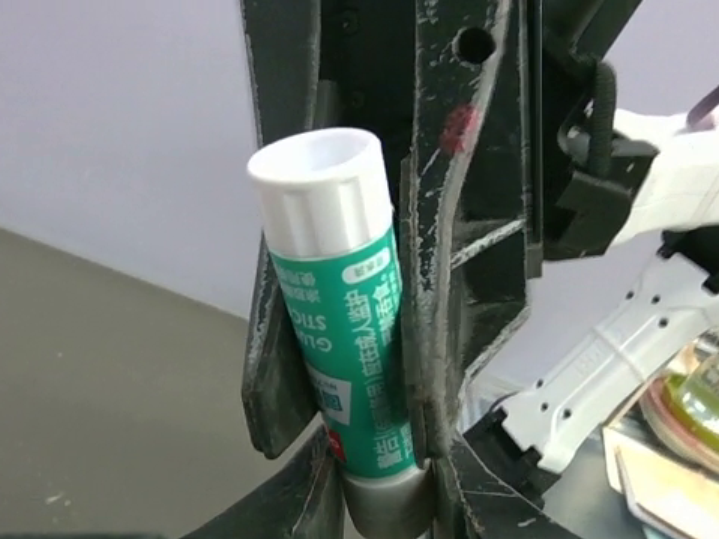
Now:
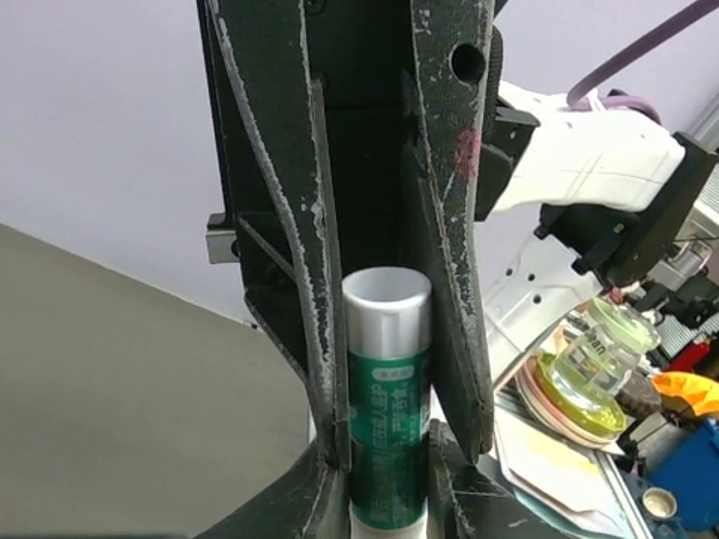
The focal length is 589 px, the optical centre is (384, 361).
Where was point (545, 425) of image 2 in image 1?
[677, 454]
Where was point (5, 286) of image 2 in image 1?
[130, 332]
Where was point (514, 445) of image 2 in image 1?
[640, 476]
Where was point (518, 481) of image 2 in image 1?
[647, 516]
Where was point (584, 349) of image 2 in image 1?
out of view
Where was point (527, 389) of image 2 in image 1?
[654, 415]
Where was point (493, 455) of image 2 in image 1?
[617, 488]
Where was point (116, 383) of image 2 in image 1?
[227, 420]
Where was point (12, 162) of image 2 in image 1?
[137, 219]
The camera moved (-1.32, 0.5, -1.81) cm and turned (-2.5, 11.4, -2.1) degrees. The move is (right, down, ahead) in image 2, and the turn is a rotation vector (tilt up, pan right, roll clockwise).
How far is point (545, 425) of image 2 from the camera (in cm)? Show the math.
Match in image 1: (677, 454)
Lens distortion: small
With the camera's turn undone = (677, 454) rotated by (2.5, -11.4, 2.1) degrees = (538, 430)
Parallax in x = 538 - 545 = -7 px, too small to triangulate
Depth by eye: about 98.3 cm
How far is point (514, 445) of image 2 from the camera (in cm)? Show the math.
Match in image 1: (640, 476)
Lens distortion: small
With the camera's turn undone = (640, 476) rotated by (2.5, -11.4, 2.1) degrees = (505, 450)
Parallax in x = 505 - 514 = -9 px, too small to triangulate
Depth by eye: about 87.2 cm
